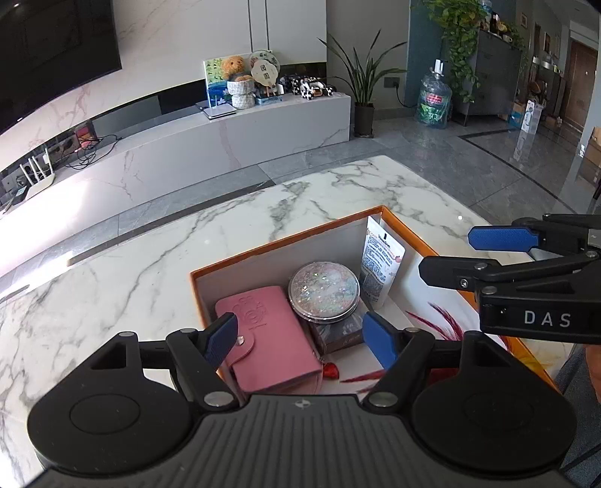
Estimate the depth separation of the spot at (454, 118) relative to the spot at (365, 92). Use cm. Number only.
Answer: 48.3
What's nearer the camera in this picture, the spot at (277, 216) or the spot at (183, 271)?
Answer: spot at (183, 271)
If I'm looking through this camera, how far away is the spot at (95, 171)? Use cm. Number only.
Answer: 101.0
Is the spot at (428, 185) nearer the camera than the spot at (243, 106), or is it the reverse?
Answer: spot at (428, 185)
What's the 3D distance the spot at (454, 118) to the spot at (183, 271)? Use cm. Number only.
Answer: 255.6
